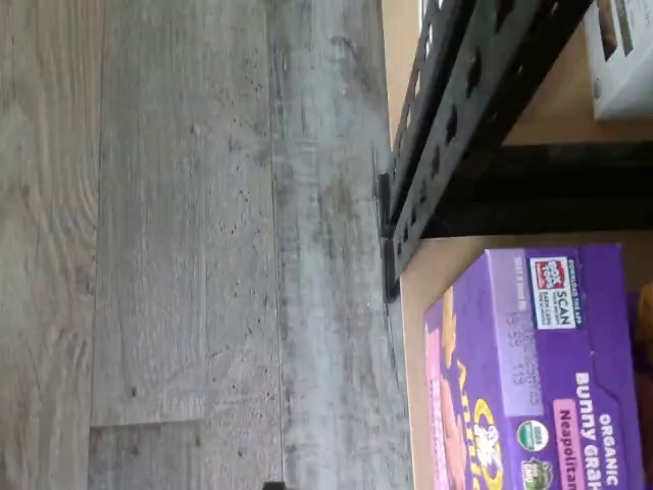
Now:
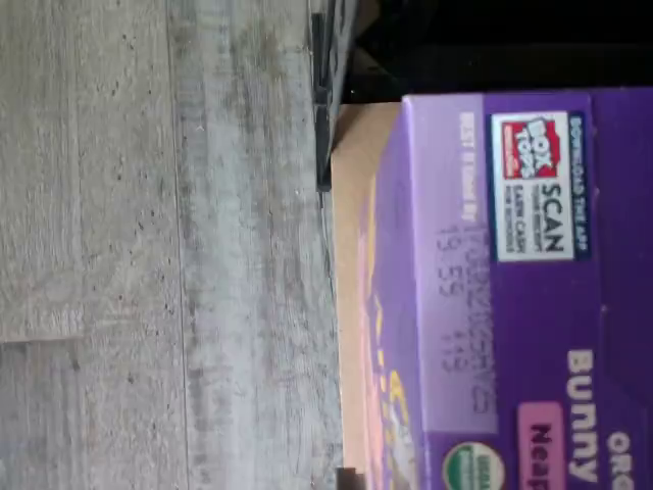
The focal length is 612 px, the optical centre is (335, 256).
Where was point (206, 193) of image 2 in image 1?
[299, 305]
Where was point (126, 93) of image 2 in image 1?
[241, 232]
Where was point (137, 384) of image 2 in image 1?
[245, 457]
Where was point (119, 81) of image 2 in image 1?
[237, 223]
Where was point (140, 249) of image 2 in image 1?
[249, 349]
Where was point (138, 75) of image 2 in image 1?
[250, 219]
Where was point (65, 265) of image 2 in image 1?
[193, 362]
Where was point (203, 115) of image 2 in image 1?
[297, 247]
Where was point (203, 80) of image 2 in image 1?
[298, 221]
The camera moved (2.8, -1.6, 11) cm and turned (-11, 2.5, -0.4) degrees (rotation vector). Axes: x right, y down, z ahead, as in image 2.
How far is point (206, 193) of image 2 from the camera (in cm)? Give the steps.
In image 1: (299, 305)
Lens distortion: small
Corrected for the turn = (299, 305) rotated by (11, -2.5, 0.4) degrees = (272, 187)
Shift in x = 272 - 206 = 66 px
Pixels from centre = 272 - 335 = -63 px
Depth = (focal length · move right - pixels from centre · move ahead) / shift = (612 · 2.8 - (-63) · 11) / 66 = (1713.6 - (-693)) / 66 = 2406.6 / 66 = 36.5 cm
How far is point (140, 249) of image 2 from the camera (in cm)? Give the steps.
In image 1: (249, 349)
Lens distortion: small
Corrected for the turn = (249, 349) rotated by (11, -2.5, 0.4) degrees = (222, 230)
Shift in x = 222 - 140 = 82 px
Pixels from centre = 222 - 335 = -113 px
Depth = (focal length · move right - pixels from centre · move ahead) / shift = (612 · 2.8 - (-113) · 11) / 82 = (1713.6 - (-1243)) / 82 = 2956.6 / 82 = 36.1 cm
